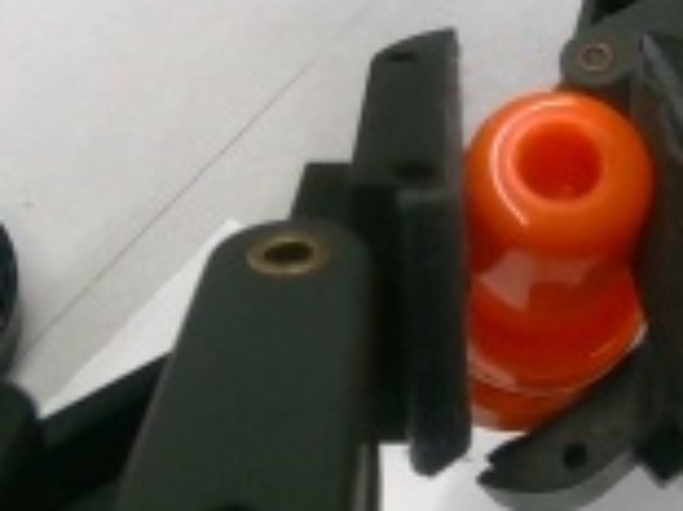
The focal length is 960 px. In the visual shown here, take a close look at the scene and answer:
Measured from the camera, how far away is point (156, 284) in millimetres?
218

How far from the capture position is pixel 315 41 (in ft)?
0.91

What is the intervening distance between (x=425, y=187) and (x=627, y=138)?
29 mm

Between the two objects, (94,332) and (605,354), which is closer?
(605,354)

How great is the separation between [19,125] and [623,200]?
0.18m

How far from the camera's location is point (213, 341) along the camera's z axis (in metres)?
0.07

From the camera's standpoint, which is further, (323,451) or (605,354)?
(605,354)

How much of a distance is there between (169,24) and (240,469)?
0.770 ft

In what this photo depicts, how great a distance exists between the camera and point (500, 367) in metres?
0.10

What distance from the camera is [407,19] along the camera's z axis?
0.29 meters

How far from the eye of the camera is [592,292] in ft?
0.32

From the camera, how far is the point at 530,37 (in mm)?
291

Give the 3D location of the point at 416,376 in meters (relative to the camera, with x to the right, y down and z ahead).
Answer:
(0.006, 0.010, 0.080)

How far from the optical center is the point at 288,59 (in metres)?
0.27

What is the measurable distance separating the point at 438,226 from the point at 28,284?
6.16 inches

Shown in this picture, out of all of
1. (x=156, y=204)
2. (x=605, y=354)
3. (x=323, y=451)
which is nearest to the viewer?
(x=323, y=451)

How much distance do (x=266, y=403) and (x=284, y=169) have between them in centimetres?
18.8

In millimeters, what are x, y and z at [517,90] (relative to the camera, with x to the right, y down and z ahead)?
(52, -49, 275)

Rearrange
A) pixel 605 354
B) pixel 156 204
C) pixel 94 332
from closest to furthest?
1. pixel 605 354
2. pixel 94 332
3. pixel 156 204

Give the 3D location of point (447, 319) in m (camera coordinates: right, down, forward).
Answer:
(0.009, 0.005, 0.079)

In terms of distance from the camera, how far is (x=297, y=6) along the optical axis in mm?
286

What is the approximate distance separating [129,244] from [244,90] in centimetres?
5.9

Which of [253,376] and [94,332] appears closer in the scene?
[253,376]
